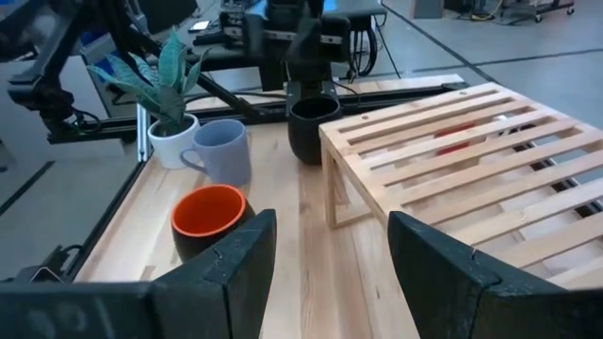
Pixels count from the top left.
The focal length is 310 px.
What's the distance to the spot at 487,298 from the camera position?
0.056 m
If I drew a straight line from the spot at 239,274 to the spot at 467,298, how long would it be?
0.047 m
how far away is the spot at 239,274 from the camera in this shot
0.065 m
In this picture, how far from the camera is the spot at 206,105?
0.889 m
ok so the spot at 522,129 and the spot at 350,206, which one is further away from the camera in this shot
The spot at 350,206
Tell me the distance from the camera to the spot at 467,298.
0.062 m
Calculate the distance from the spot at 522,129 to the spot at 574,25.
5.055 m
